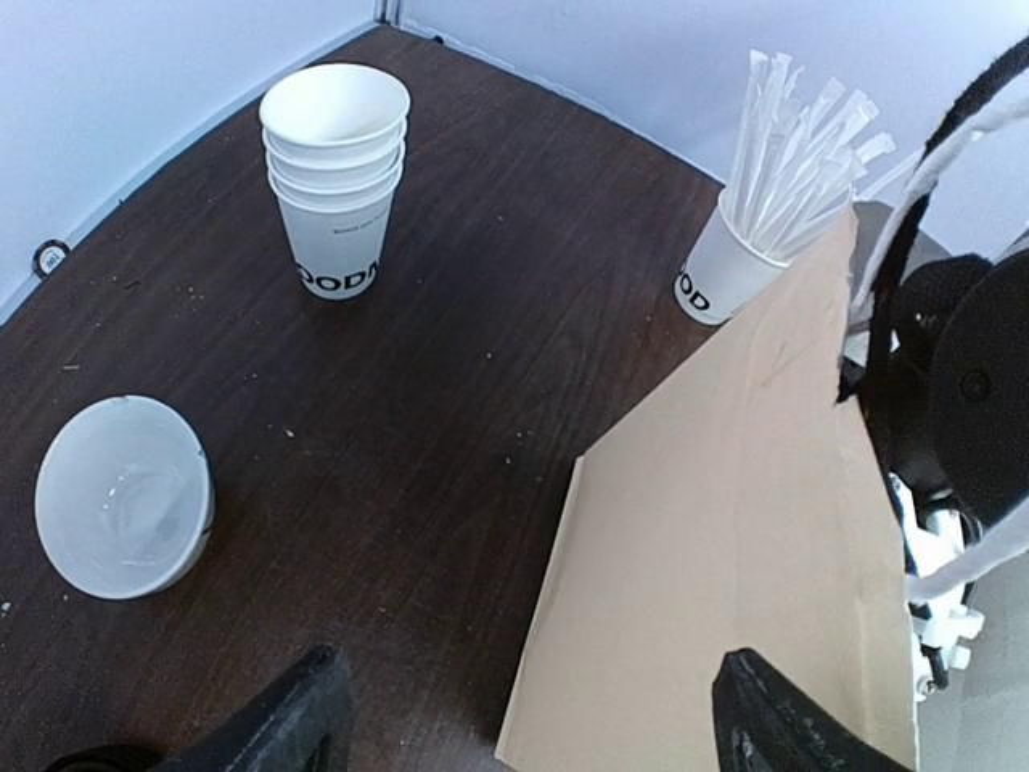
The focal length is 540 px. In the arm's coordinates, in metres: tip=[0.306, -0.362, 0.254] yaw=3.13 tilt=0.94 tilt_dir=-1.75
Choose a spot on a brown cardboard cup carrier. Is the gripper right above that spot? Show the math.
Brown cardboard cup carrier: at (745, 475)
Going straight down, the gripper lands at: (441, 671)
Error right in the image ~ 0.081 m
Error up in the image ~ 0.063 m
Image right, in the arm's axes = (cos(yaw), sin(yaw)) = (cos(3.13), sin(3.13)) = (-1.000, 0.012)
Image up, in the arm's axes = (-sin(yaw), cos(yaw)) = (-0.012, -1.000)
Move = error right * image right + error up * image up = 0.081 * (-1.000, 0.012) + 0.063 * (-0.012, -1.000) = (-0.082, -0.062) m
Target = tip + move = (0.306, -0.362) + (-0.082, -0.062) = (0.224, -0.424) m
Length of the move = sqrt((-0.082)**2 + (-0.062)**2) = 0.103 m
Lined up (within 0.02 m)? 0.103 >= 0.02, so no
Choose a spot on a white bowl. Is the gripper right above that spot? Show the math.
White bowl: at (122, 486)
Going straight down, the gripper lands at: (441, 671)
Error right in the image ~ -0.216 m
Error up in the image ~ 0.083 m
Image right, in the arm's axes = (cos(yaw), sin(yaw)) = (cos(3.13), sin(3.13)) = (-1.000, 0.012)
Image up, in the arm's axes = (-sin(yaw), cos(yaw)) = (-0.012, -1.000)
Move = error right * image right + error up * image up = -0.216 * (-1.000, 0.012) + 0.083 * (-0.012, -1.000) = (0.215, -0.086) m
Target = tip + move = (0.306, -0.362) + (0.215, -0.086) = (0.521, -0.448) m
Length of the move = sqrt(0.215**2 + (-0.086)**2) = 0.232 m
Lined up (within 0.02 m)? 0.232 >= 0.02, so no
